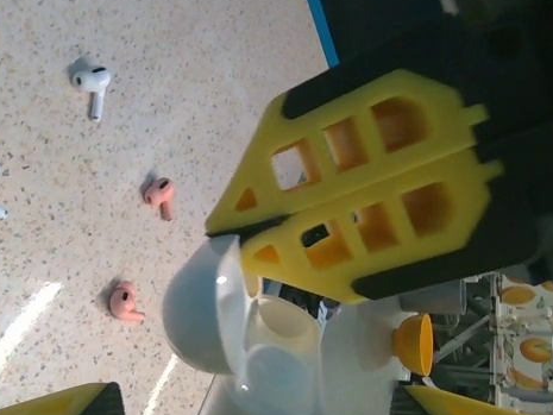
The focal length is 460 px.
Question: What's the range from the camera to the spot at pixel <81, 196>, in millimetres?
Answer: About 272 mm.

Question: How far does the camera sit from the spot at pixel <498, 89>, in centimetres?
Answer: About 9.1 cm.

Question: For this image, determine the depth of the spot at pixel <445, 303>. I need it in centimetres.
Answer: About 85.2 cm.

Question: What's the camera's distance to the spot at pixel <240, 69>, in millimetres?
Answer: About 451 mm.

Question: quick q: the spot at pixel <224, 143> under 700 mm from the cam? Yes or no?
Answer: Yes.

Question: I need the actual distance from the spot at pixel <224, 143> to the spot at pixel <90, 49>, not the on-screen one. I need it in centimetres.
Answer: About 15.0 cm.

